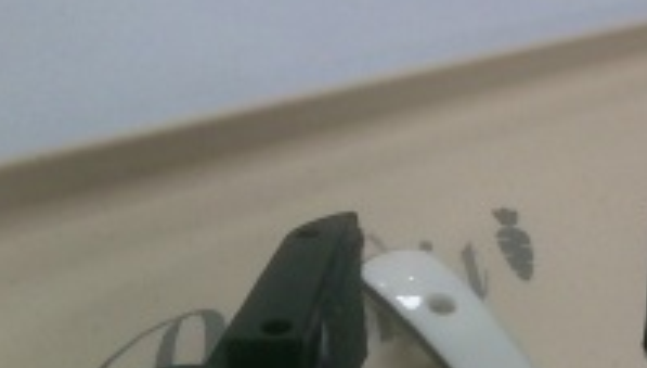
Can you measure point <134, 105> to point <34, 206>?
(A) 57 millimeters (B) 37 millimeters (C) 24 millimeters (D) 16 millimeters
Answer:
(B) 37 millimeters
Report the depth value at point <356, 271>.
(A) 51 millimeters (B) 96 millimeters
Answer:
(B) 96 millimeters
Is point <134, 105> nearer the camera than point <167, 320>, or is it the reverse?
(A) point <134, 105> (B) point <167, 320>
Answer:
(B) point <167, 320>
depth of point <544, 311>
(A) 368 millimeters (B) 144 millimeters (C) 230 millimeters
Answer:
(B) 144 millimeters
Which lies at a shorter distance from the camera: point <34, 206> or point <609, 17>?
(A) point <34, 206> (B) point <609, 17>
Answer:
(A) point <34, 206>
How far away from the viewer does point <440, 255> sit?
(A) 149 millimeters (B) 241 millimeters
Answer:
(A) 149 millimeters
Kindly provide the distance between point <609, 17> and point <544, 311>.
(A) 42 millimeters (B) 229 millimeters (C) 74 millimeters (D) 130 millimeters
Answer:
(D) 130 millimeters
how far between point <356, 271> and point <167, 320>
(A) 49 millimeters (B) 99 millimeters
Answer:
(A) 49 millimeters
